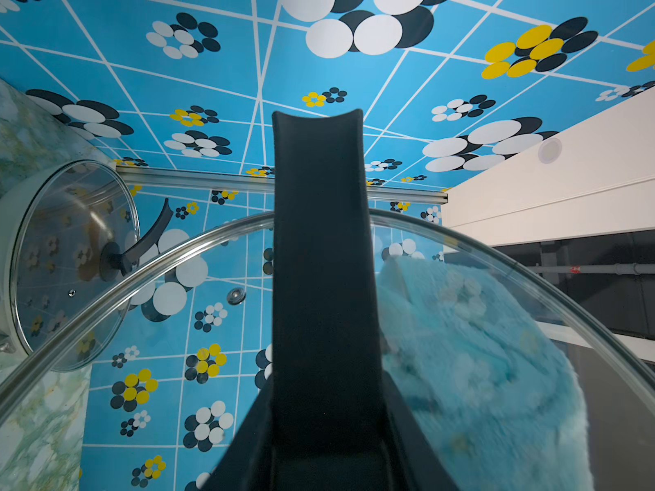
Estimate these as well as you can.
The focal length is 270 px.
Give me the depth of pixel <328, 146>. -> Estimated at 98 millimeters.
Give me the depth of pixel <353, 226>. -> Estimated at 91 millimeters.
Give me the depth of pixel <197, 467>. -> Estimated at 691 millimeters.
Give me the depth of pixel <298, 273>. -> Estimated at 88 millimeters.
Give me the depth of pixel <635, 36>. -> Estimated at 317 millimeters.
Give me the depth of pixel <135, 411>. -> Estimated at 676 millimeters.
